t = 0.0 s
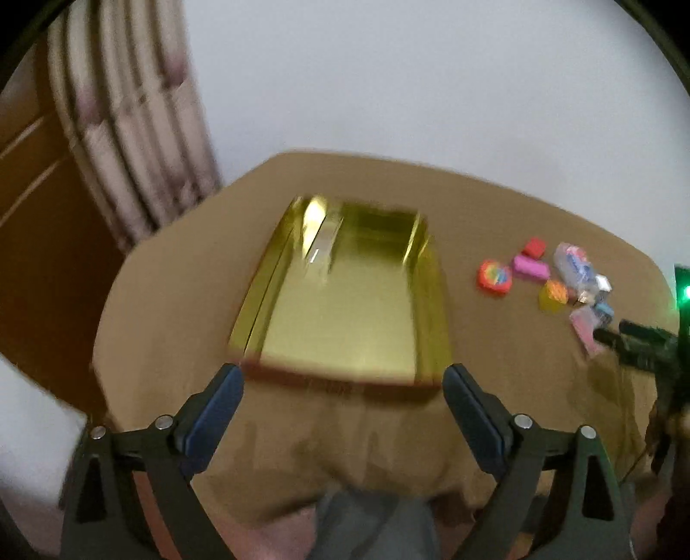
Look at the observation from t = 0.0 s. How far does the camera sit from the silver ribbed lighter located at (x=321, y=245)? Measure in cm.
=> 31.0
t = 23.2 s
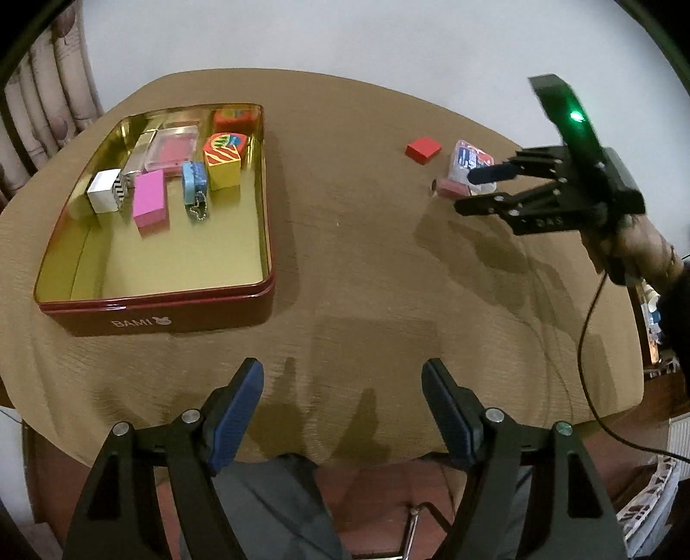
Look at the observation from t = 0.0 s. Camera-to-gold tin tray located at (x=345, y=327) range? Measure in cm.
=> 26.1
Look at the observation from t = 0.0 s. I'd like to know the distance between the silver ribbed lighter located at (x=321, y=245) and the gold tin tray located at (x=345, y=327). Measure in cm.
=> 10.6
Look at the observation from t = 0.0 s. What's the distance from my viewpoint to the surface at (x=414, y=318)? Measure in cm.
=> 26.6
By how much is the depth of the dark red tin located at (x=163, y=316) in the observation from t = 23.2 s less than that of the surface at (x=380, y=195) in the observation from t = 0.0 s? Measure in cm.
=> 31.6
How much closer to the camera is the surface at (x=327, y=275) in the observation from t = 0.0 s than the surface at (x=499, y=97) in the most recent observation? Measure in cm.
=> 8.2
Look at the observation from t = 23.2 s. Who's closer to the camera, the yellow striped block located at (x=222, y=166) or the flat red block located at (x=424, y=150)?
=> yellow striped block
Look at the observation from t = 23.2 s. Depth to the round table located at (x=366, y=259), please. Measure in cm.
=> 22.4
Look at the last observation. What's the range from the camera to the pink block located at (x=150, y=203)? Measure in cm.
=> 17.5
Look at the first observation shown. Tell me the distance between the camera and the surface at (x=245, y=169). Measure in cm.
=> 76.8
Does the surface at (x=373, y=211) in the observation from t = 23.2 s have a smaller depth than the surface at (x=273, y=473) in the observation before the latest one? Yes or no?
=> no
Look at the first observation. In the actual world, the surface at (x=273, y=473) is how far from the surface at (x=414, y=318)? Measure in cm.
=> 20.0
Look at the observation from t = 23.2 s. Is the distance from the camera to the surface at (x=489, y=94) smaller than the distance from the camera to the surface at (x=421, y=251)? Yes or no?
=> no
